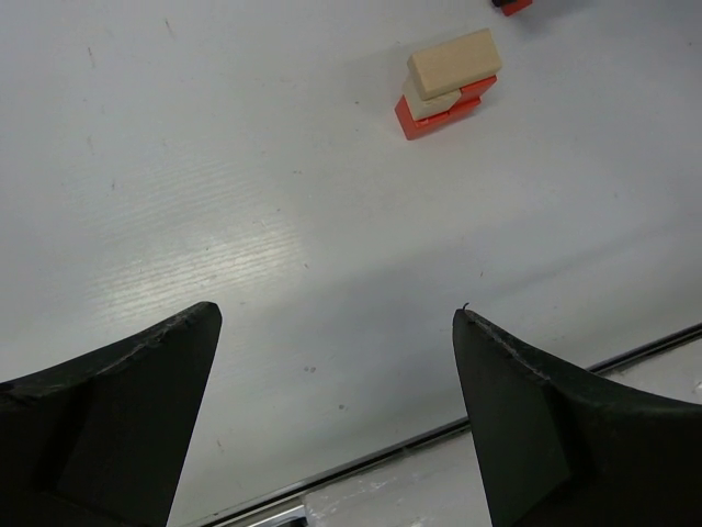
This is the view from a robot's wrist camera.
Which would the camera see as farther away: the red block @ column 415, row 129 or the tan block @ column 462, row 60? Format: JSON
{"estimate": "red block"}
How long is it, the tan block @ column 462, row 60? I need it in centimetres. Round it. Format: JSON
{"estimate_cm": 6}
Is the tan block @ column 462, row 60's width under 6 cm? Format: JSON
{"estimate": true}
